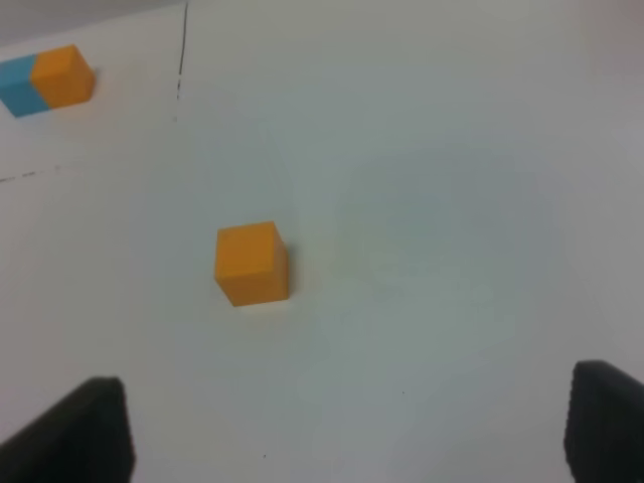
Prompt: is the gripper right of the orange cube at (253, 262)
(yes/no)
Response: Yes.

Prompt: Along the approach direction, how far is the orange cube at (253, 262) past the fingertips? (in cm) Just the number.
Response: 21.7

